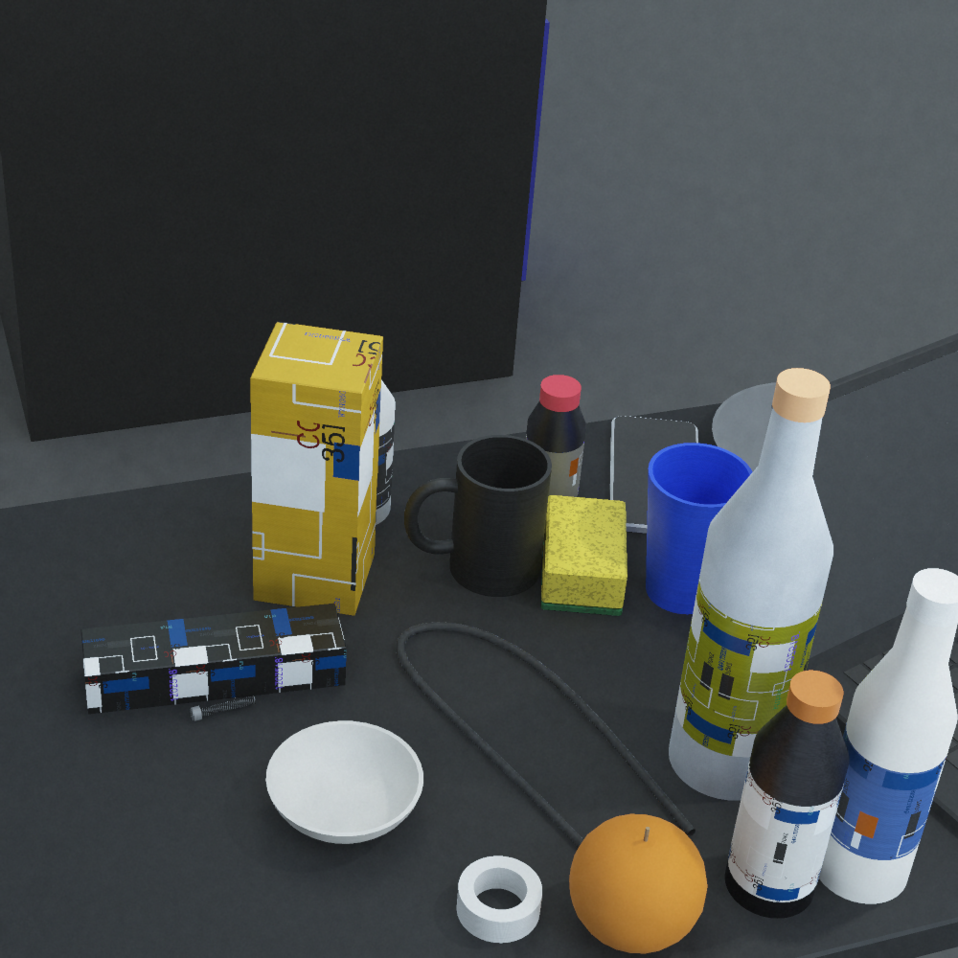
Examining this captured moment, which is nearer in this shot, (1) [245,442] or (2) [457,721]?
(2) [457,721]

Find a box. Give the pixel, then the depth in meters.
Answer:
(213, 657), 1.197 meters

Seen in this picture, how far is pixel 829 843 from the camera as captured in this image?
43.52 inches

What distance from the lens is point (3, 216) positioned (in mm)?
2815

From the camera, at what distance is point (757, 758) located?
1044 millimetres

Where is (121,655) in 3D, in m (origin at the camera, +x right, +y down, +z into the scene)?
(-0.236, 0.116, 1.192)

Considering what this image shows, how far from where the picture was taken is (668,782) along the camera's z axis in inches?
46.57

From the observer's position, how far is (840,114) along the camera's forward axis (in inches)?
165.13

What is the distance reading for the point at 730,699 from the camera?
1.123 meters

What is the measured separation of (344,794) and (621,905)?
0.211 metres

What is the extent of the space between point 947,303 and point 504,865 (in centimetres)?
267.0

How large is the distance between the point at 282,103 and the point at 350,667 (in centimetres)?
168.4

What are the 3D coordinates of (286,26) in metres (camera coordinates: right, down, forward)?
(-0.286, -0.673, 2.693)

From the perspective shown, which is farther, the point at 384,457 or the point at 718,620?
the point at 384,457

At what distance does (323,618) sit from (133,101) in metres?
1.642

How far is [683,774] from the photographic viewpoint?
118.1 cm

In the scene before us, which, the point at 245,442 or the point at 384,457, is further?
the point at 245,442

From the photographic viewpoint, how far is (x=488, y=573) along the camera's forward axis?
51.44 inches
